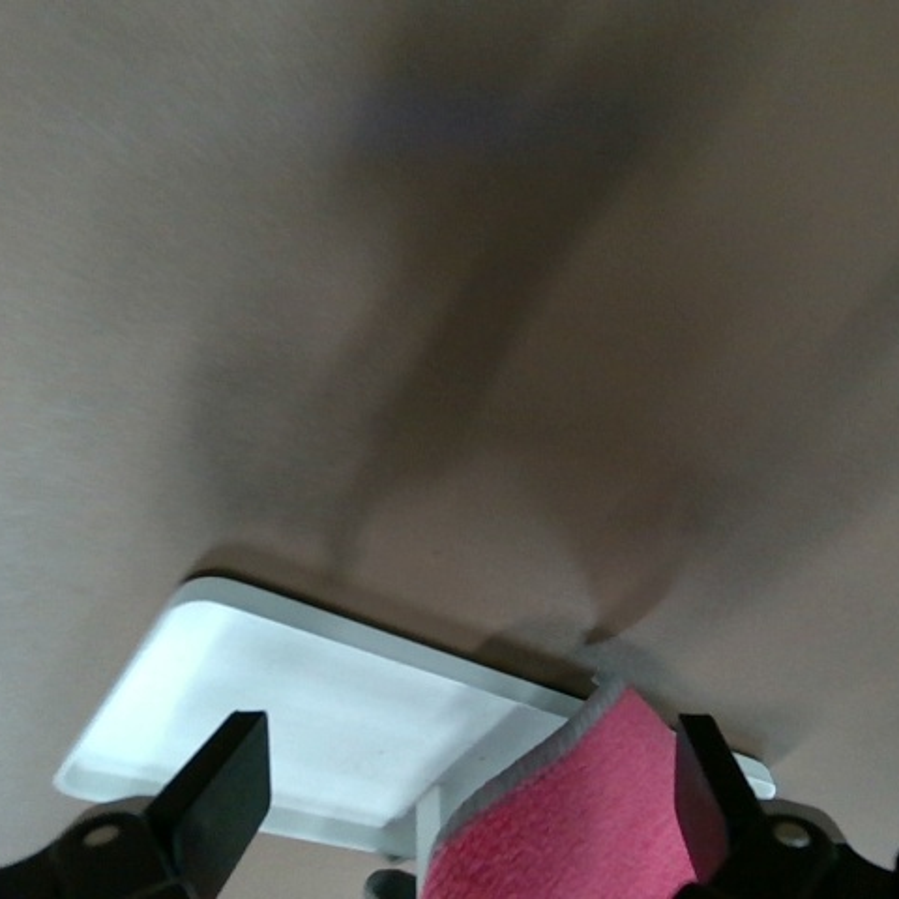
How far does the cloth near <572, 815> sit from the gripper fingertips in inches? Approximately 1.8 inches.
